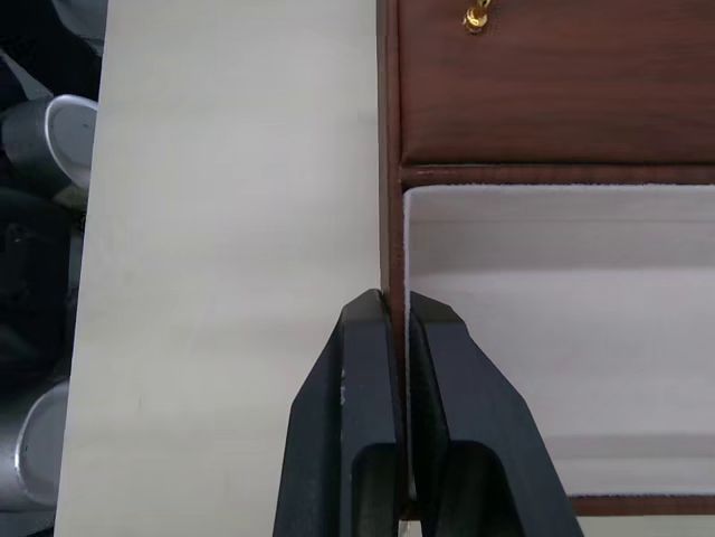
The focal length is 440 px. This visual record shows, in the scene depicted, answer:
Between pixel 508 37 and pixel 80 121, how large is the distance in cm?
36.8

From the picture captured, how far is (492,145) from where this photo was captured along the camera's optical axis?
0.263 feet

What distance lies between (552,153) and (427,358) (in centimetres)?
4.5

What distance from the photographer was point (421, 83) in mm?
83

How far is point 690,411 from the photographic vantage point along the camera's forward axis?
109 mm

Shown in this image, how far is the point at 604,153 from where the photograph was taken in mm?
81

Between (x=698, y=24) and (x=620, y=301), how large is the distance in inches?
2.60

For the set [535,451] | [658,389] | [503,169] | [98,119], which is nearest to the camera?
[535,451]

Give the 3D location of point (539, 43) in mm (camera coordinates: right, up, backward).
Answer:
(35, 43, -84)

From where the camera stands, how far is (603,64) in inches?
3.31

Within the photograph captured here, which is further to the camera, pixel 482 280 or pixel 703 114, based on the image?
pixel 482 280

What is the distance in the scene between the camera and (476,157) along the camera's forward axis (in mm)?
80

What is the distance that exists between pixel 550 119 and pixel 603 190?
0.105 ft

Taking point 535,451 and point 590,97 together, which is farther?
point 590,97

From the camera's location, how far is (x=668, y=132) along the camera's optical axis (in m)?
0.08

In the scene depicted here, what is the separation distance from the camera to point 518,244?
11.6cm

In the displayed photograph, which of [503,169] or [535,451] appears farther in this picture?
[503,169]

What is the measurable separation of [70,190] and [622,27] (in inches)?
14.52

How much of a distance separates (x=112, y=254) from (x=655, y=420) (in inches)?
9.29

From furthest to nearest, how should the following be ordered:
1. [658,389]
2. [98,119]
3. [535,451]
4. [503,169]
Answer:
[98,119] > [658,389] > [503,169] > [535,451]

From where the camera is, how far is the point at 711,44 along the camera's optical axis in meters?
0.09

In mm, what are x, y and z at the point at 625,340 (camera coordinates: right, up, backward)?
(72, -20, -116)

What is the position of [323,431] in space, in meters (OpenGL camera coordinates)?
(-0.005, -0.023, -0.062)
